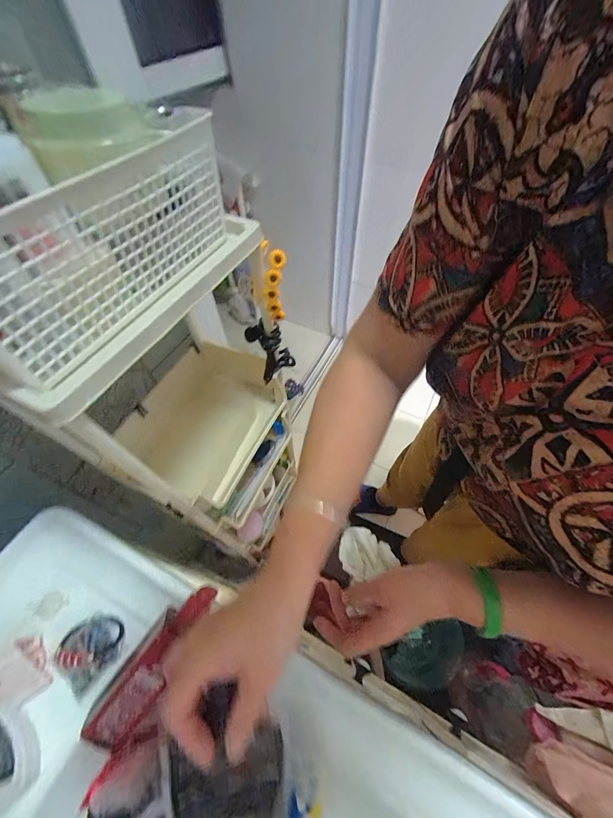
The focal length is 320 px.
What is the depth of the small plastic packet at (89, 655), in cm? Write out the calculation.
Endpoints: (118, 617), (63, 676)
Actual span ≈ 9.5 cm
Apparent span = √((118 - 63)² + (676 - 617)²) = 81 px
Depth = focal length · actual span / apparent span = 320 · 9.5 / 81 = 37.5 cm
